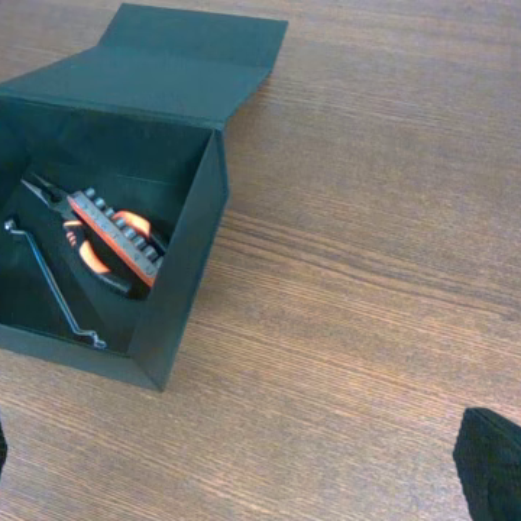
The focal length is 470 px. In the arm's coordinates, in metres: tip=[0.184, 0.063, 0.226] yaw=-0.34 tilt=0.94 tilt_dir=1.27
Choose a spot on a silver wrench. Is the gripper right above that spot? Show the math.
Silver wrench: at (12, 229)
Where the gripper would land: (252, 491)
Offset right in the picture ≈ -0.202 m
Offset up in the picture ≈ 0.201 m
Picture right, in the arm's axes = (cos(yaw), sin(yaw)) = (cos(-0.34), sin(-0.34)) = (0.943, -0.333)
Picture up, in the arm's axes = (-sin(yaw), cos(yaw)) = (0.333, 0.943)
Move = offset right * picture right + offset up * picture up = -0.202 * (0.943, -0.333) + 0.201 * (0.333, 0.943) = (-0.124, 0.257) m
Target = tip + move = (0.184, 0.063) + (-0.124, 0.257) = (0.060, 0.320) m
Length of the move = sqrt((-0.124)^2 + 0.257^2) = 0.285 m
Lined up (within 0.02 m)? 0.285 >= 0.02, so no
